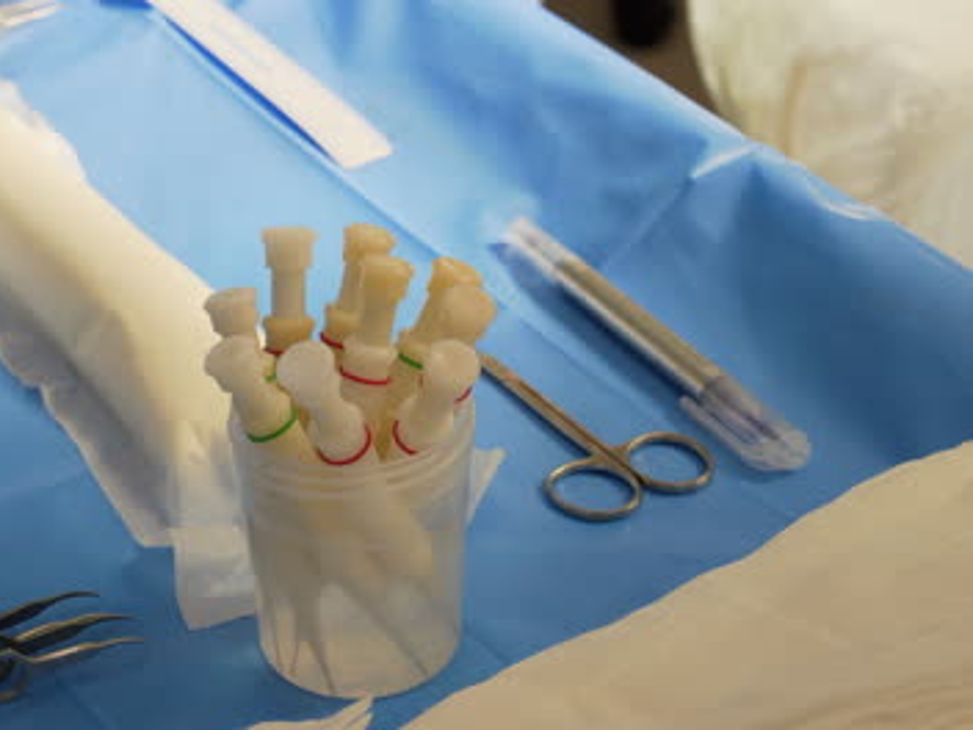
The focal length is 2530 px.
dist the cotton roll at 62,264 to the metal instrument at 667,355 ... 23 cm
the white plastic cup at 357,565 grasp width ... 7 cm
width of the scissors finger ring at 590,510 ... 2 cm
